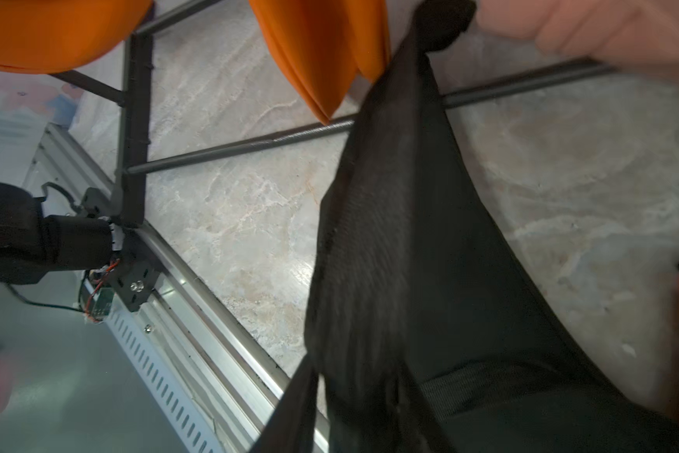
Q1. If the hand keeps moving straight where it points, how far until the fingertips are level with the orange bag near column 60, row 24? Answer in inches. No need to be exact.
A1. 7

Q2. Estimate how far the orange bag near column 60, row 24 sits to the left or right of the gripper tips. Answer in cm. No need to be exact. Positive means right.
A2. -23

